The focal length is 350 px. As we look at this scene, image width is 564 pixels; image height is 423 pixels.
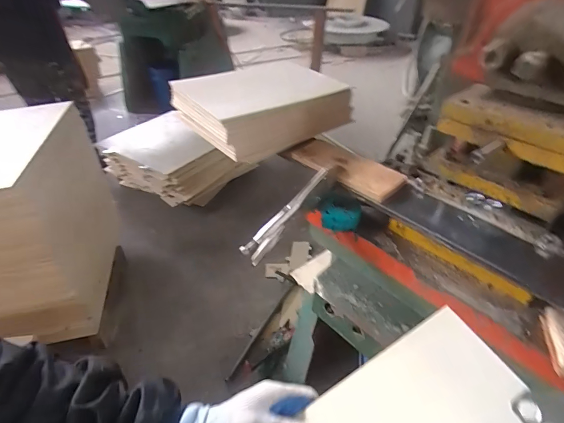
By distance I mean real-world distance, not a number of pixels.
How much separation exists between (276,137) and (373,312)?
37.1 cm

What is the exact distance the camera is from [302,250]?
1746mm

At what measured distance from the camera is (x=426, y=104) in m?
0.866

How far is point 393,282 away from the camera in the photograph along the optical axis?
59.3 centimetres

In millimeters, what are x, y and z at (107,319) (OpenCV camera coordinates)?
(-708, 436, 1405)

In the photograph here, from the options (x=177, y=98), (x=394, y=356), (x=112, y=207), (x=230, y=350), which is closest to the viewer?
(x=394, y=356)

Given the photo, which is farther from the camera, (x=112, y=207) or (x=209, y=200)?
(x=209, y=200)

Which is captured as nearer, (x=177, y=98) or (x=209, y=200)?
(x=177, y=98)

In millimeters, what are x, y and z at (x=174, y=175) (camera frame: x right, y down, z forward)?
(-593, -200, 1914)

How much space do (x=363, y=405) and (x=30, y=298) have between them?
115.3 centimetres

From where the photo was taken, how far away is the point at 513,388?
1.097 ft

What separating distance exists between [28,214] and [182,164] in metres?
1.070

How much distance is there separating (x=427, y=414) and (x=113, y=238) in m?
1.706

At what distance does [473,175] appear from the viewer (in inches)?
18.28

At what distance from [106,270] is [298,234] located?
0.978m

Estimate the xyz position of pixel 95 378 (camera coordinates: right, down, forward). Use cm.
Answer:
(-19.5, 17.4, 36.2)

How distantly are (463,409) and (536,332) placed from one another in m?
0.199

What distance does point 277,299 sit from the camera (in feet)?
4.844

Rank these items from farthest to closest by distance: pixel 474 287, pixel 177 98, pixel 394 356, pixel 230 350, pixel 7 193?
pixel 230 350 > pixel 7 193 > pixel 177 98 > pixel 474 287 > pixel 394 356

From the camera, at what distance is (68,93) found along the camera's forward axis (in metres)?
2.070

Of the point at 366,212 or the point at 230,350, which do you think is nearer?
the point at 366,212

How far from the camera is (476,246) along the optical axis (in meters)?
0.527

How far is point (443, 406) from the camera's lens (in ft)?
1.113
